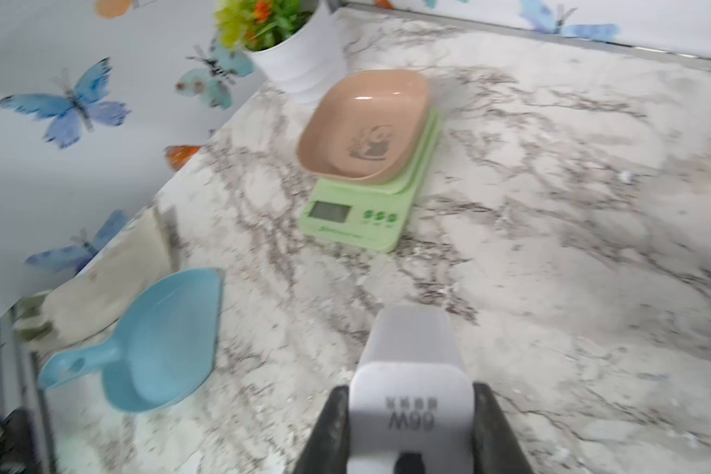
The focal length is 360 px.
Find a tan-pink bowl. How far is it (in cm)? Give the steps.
Pixel: (360, 135)
Opposite edges: (343, 180), (385, 70)
Span in pixels = sqrt((385 - 343)**2 + (180 - 70)**2) = 118 px
True span ~ 13.2 cm
Distance from the camera = focal length * true span / span in pixels = 360 * 13.2 / 118 = 40.3 cm
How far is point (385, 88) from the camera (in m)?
0.43
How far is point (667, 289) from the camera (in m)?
0.28
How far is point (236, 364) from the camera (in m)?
0.38
